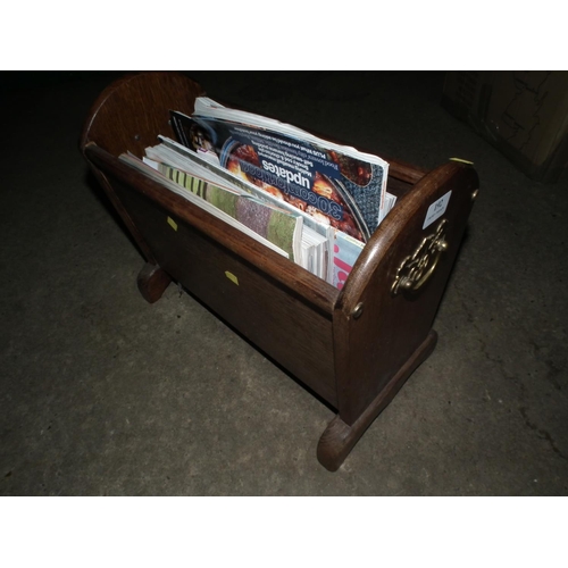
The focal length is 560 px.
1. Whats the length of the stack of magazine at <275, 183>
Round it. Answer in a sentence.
The maximum extent of the stack of magazine at <275, 183> is roughly 0.27 m.
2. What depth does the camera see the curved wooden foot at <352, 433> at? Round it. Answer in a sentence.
The curved wooden foot at <352, 433> lies at roughly 0.74 m from the camera.
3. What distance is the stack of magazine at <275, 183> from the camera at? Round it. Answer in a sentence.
Relative to the camera, the stack of magazine at <275, 183> sits at a depth of 0.69 m.
